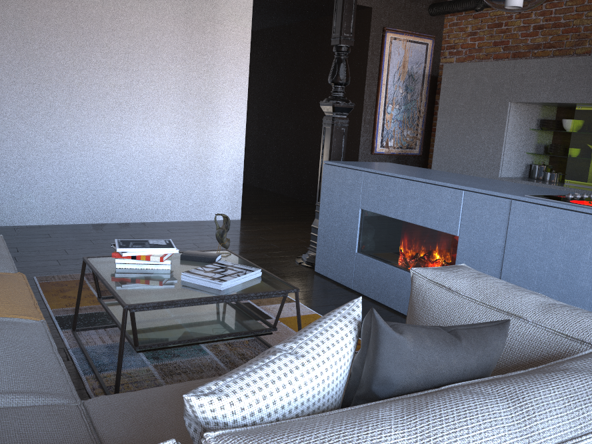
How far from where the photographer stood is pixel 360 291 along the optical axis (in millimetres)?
3942

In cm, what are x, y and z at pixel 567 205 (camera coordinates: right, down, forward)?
(120, -7, 263)

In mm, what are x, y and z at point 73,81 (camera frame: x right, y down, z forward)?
(-2004, -1267, 5299)

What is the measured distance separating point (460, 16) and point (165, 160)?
3945 mm

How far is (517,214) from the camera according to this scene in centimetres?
285

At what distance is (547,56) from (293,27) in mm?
3527

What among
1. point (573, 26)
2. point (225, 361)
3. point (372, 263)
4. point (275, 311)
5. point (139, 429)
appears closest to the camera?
point (139, 429)

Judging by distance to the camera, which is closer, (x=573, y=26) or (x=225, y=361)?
(x=225, y=361)

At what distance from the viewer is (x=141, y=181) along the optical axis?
578cm

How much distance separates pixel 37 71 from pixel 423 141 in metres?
4.56

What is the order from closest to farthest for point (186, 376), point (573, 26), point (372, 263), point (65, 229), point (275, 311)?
point (186, 376) → point (275, 311) → point (372, 263) → point (65, 229) → point (573, 26)

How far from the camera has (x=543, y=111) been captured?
593 centimetres

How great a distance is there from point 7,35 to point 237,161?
2.41 meters

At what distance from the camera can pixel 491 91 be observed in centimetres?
585

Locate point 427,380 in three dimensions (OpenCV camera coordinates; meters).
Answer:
(0.27, 0.32, 1.20)

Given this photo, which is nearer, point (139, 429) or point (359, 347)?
point (139, 429)

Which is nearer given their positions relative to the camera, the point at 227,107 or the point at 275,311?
the point at 275,311

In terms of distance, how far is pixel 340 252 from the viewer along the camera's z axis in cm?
413

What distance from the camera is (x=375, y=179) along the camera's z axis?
3772mm

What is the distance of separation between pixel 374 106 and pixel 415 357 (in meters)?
6.13

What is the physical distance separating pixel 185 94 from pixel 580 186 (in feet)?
12.5

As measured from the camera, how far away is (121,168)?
5665 mm

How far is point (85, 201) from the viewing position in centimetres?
555
